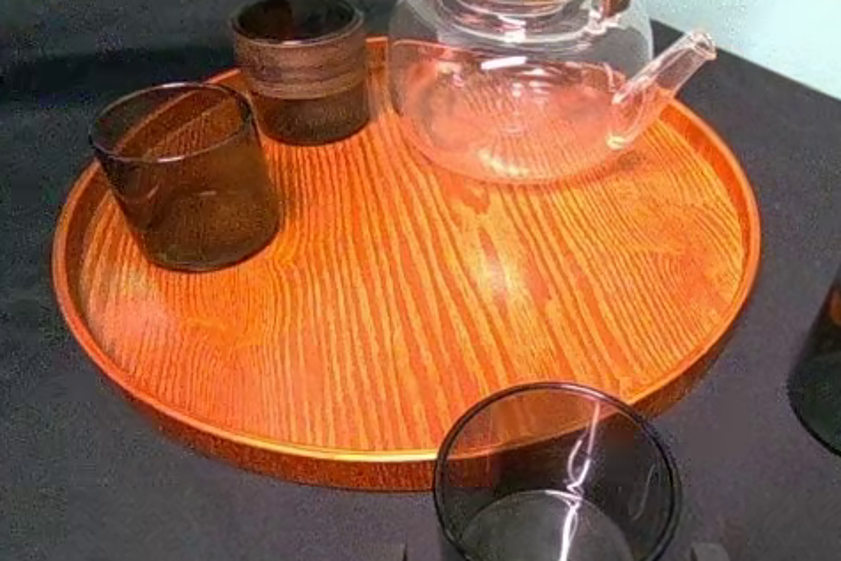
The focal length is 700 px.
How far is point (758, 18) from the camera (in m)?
0.480
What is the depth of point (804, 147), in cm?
41.2
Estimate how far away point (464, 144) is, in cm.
34.8
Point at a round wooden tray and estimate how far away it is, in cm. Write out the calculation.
Pixel: (397, 308)
Endpoints: (95, 364), (731, 154)
Size in the image = √((731 − 95)² + (364 − 154)²) = 670 px
True size ≈ 31.2 cm
Distance = focal length × true size ÷ size in the image = 700 × 31.2 ÷ 670 = 32.6 cm
